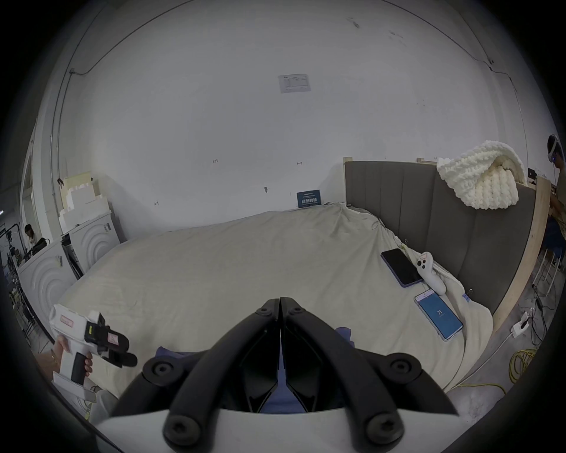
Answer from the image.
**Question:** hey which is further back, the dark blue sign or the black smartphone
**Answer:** the dark blue sign

